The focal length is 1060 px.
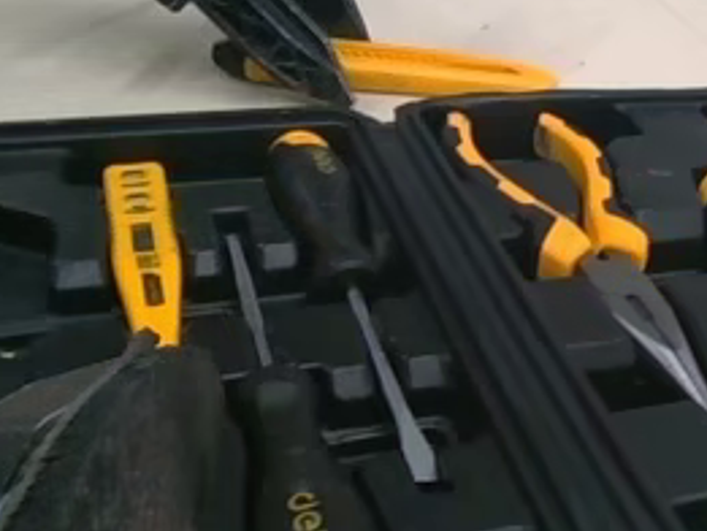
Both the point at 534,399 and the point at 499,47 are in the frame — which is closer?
the point at 534,399

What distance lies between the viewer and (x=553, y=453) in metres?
0.232

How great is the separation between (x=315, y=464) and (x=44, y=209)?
0.134 metres

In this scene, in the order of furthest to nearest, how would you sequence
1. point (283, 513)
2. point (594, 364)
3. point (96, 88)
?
point (96, 88)
point (594, 364)
point (283, 513)

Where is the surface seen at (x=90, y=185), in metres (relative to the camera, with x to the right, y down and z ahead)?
(-0.081, -0.025, 0.351)

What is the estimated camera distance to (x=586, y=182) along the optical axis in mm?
339

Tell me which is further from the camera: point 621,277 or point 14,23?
point 14,23

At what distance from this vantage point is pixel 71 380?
0.274 feet

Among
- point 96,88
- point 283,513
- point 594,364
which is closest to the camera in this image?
point 283,513

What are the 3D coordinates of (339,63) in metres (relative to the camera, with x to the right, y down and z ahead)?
(-0.005, -0.080, 0.428)

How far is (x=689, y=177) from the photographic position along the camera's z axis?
345 millimetres

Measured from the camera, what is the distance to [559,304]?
281 millimetres

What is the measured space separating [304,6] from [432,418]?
23.3cm

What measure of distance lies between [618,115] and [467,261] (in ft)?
0.407

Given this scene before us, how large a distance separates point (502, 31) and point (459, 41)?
0.097ft

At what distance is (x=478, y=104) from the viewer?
377mm

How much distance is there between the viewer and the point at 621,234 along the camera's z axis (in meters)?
0.308

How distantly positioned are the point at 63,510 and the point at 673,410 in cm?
19.8

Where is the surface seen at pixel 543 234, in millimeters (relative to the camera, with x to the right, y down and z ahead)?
(54, -9, 307)

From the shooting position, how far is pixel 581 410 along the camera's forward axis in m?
0.244

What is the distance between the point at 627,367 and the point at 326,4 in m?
0.239

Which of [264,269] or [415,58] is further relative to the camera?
[415,58]

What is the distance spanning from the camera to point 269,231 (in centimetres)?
31.6
